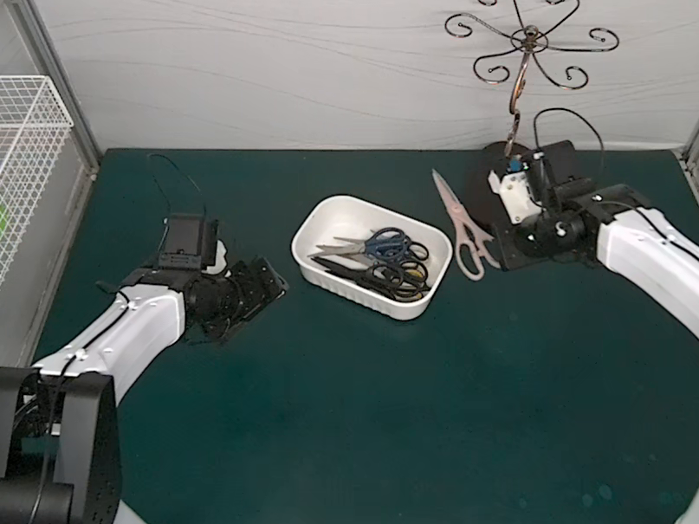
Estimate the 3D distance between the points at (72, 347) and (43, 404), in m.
0.05
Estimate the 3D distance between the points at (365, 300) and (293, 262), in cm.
12.9
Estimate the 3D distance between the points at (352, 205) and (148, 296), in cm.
50.9
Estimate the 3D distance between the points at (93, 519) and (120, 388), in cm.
9.2
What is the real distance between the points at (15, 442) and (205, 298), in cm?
27.1
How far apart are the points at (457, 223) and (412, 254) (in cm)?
14.1
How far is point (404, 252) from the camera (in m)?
1.05
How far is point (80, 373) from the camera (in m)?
0.48
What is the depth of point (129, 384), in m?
0.56
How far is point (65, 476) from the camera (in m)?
0.45
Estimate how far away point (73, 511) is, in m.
0.45
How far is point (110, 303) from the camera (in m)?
0.61
